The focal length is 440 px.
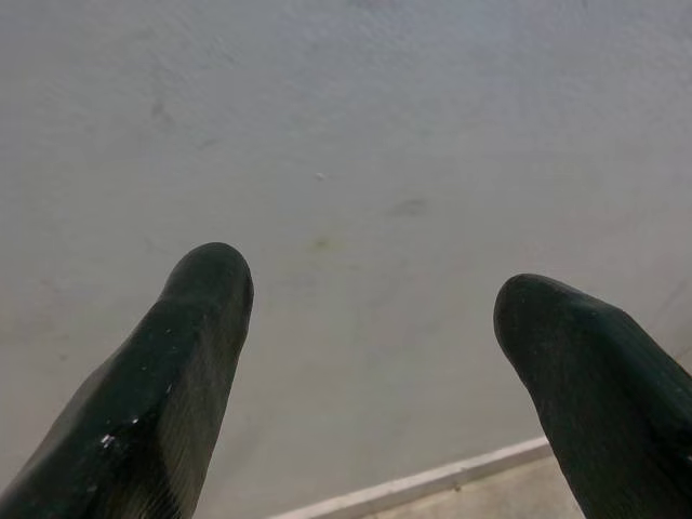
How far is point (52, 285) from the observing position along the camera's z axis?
28.3 cm

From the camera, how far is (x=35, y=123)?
0.220 meters

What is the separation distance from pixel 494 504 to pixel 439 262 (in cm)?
66.1

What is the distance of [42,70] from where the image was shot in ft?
0.678

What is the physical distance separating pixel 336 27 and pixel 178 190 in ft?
0.441

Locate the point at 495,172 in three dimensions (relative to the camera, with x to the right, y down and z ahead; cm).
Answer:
(11.6, -7.1, 34.7)

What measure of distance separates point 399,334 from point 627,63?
0.984 feet

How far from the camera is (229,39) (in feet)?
0.738

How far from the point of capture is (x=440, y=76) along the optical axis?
10.97 inches

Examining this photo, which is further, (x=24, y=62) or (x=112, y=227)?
(x=112, y=227)

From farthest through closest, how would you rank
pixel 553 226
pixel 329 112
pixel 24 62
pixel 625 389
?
pixel 553 226 > pixel 329 112 > pixel 24 62 > pixel 625 389

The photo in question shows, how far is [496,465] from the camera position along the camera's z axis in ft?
2.717

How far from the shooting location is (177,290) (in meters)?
0.078

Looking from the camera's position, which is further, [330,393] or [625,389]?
[330,393]

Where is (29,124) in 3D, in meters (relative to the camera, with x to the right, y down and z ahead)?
(-0.165, -0.070, 0.219)

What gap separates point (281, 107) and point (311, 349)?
233mm

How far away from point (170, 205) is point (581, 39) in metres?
0.298

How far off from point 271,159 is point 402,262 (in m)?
0.154

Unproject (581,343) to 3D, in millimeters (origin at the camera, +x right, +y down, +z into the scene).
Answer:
(39, 14, 73)

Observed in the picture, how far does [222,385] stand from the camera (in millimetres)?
82

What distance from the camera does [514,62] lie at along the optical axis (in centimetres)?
29.0

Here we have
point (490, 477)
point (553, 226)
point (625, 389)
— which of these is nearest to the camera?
point (625, 389)

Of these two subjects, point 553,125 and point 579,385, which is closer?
point 579,385
